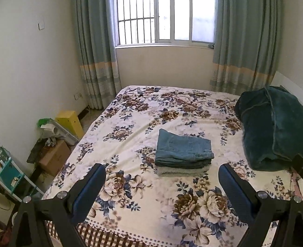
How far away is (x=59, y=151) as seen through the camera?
4.490 ft

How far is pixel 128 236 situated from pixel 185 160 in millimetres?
483

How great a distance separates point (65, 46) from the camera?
1560 millimetres

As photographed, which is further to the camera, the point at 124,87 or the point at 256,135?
the point at 124,87

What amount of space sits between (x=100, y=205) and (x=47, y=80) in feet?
5.389

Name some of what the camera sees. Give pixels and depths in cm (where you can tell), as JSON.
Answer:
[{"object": "folded grey garment", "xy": [181, 172], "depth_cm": 74.5}, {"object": "dark green bundled blanket", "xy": [276, 127], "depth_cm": 63.8}, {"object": "curtained window", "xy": [165, 9]}, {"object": "flowered bed cover", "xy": [136, 198], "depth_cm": 67.8}]

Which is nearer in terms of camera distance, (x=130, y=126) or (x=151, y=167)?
(x=151, y=167)

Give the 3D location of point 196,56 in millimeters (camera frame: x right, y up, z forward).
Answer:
(555, 835, 1594)

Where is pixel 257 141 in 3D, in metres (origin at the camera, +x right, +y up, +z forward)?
(0.659, -0.112, 0.714)

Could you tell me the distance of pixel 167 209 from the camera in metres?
0.629

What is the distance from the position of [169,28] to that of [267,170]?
1.901m

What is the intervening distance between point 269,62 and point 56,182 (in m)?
2.456

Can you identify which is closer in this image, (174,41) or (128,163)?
(128,163)

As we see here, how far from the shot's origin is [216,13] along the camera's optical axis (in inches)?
46.12

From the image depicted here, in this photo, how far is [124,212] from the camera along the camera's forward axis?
2.000 feet

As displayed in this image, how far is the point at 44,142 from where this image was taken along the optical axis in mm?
1291

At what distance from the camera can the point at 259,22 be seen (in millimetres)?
975

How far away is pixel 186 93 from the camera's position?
1.523 metres
